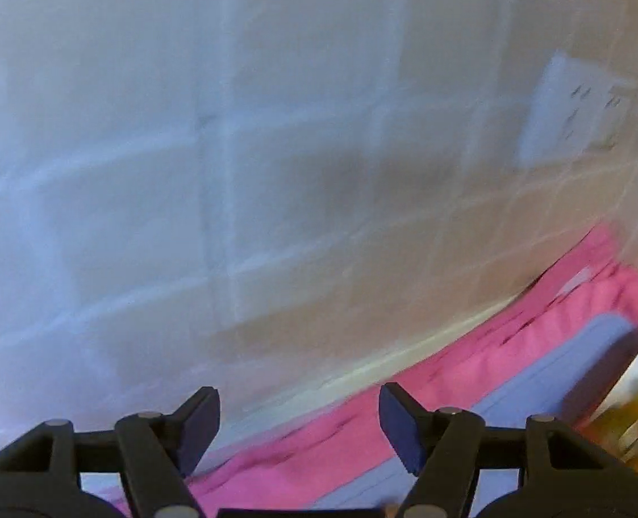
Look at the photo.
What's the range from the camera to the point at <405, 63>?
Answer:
6.8 in
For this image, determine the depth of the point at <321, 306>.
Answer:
10.3 in
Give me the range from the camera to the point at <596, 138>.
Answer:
11.9 in
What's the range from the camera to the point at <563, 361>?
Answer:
15.7 in
